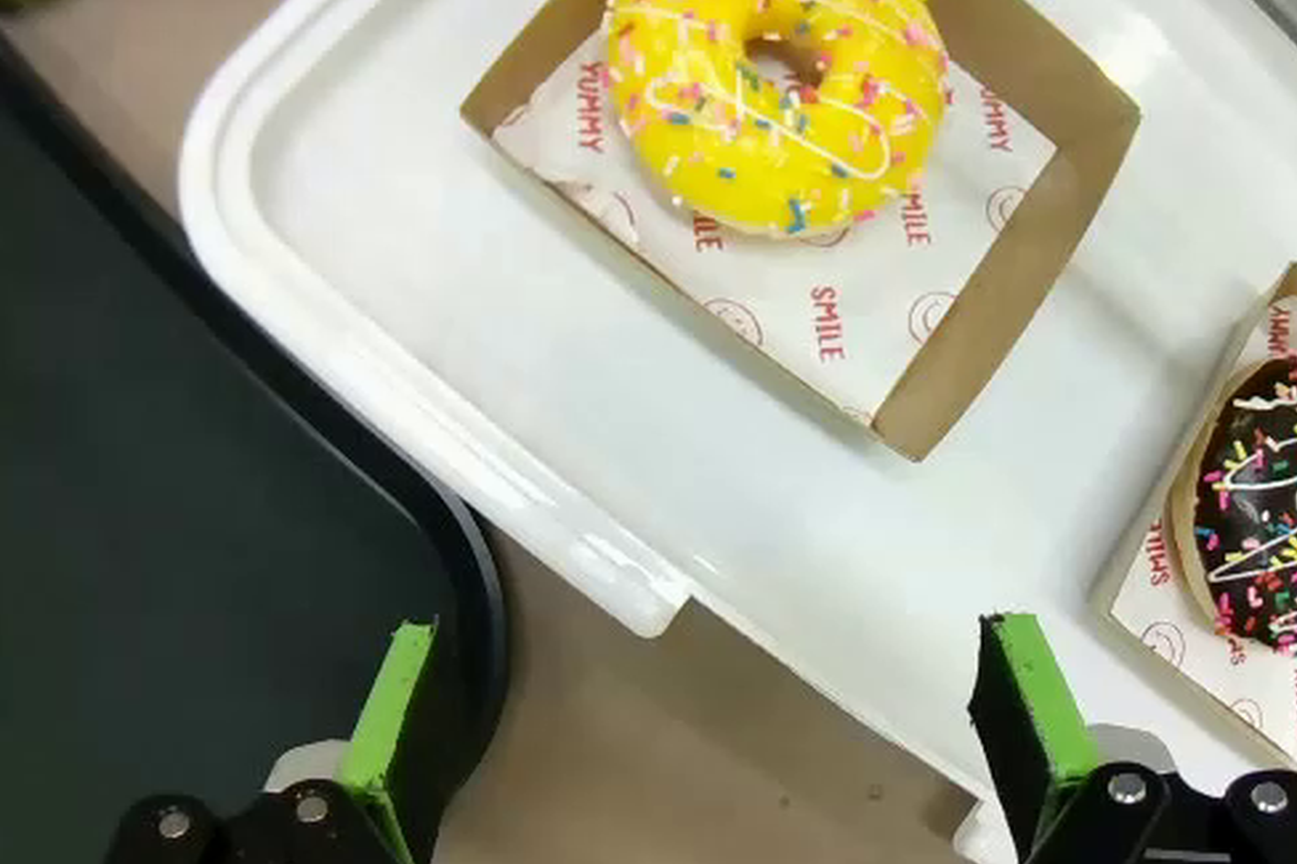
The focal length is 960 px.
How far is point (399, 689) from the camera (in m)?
0.112
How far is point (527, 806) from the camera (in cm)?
22.7
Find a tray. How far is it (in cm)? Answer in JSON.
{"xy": [522, 357], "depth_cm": 24.2}
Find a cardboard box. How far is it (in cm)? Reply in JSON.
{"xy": [1000, 38], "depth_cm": 27.1}
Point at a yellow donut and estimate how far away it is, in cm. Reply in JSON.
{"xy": [774, 158], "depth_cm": 23.1}
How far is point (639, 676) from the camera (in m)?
0.240
